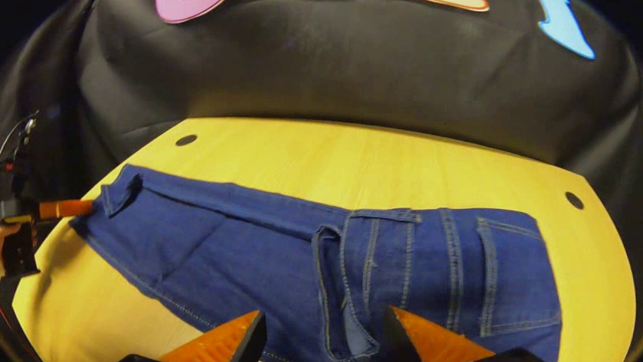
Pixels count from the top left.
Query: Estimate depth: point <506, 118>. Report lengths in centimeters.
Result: About 39.2 centimeters.
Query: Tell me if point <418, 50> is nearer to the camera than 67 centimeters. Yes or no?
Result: yes
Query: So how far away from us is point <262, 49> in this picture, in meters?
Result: Estimated at 0.439 meters.
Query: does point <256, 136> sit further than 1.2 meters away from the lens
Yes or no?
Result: no
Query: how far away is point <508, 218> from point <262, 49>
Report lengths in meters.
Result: That's roughly 0.535 meters.
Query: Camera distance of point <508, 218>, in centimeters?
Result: It's roughly 19.1 centimeters from the lens.
